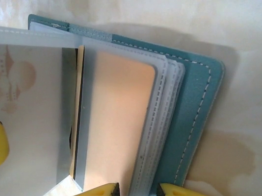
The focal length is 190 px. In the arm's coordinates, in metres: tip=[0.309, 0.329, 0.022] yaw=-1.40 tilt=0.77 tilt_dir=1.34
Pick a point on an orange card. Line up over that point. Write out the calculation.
Orange card: at (120, 123)
Where the gripper would land: (141, 191)
Offset right in the image ≈ -0.010 m
Offset up in the image ≈ 0.033 m
Image right, in the arm's axes = (cos(yaw), sin(yaw)) = (cos(-1.40), sin(-1.40)) = (0.170, -0.985)
Image up, in the arm's axes = (-sin(yaw), cos(yaw)) = (0.985, 0.170)
Move = offset right · image right + offset up · image up = -0.010 · (0.170, -0.985) + 0.033 · (0.985, 0.170) = (0.031, 0.015) m
New position = tip + move = (0.309, 0.329) + (0.031, 0.015) = (0.340, 0.344) m
Length of the move = √(0.031² + 0.015²) = 0.034 m
Already lined up (within 0.02 m)? 0.034 ≥ 0.02, so no
